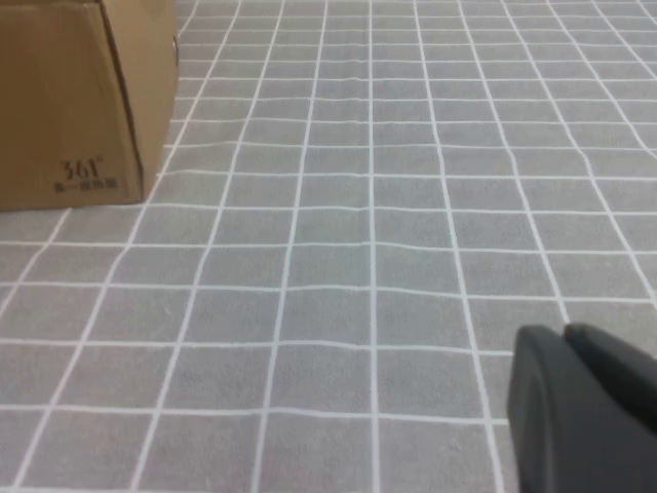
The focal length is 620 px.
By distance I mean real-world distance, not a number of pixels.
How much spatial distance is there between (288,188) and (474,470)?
22.7 cm

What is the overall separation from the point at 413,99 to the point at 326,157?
114 millimetres

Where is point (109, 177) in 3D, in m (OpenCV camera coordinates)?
(-0.136, -0.050, 0.402)

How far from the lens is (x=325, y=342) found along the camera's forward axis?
30.9 cm

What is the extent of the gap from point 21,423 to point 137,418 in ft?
0.168

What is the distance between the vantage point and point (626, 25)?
0.627 metres

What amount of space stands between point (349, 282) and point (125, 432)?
0.455 ft

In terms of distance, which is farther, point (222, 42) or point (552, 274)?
point (222, 42)

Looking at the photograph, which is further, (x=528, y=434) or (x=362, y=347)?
(x=362, y=347)

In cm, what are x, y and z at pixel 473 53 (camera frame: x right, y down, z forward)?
(14.4, -18.6, 57.8)

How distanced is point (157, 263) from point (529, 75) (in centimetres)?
36.8

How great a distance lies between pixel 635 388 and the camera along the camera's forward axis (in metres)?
0.088

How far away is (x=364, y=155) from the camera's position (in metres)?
0.448

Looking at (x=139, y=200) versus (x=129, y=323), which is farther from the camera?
(x=139, y=200)

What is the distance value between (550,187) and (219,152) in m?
0.233

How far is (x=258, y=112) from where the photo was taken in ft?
1.646

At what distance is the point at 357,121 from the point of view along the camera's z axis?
486 mm

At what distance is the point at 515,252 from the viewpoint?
36.2 cm

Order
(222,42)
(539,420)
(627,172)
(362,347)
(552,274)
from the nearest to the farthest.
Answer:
(539,420) < (362,347) < (552,274) < (627,172) < (222,42)

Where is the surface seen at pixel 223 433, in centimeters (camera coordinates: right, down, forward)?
(-4.2, 7.9, 27.0)

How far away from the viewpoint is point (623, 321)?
0.318m

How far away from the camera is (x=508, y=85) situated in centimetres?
52.6

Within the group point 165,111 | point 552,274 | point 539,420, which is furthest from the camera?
point 165,111
